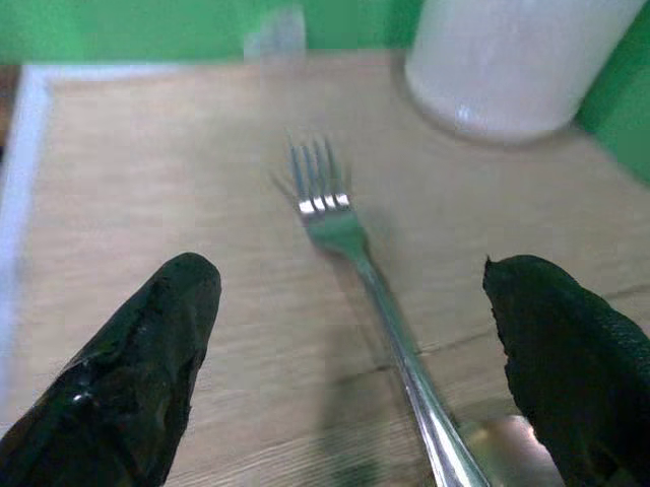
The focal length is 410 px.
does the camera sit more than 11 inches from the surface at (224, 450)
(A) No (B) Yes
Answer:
(A)
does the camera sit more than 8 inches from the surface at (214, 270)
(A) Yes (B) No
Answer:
(B)
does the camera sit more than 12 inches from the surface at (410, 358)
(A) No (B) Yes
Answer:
(A)
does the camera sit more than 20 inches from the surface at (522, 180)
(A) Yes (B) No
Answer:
(B)
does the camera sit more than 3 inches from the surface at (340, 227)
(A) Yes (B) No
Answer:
(A)
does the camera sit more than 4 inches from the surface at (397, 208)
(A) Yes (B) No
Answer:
(A)
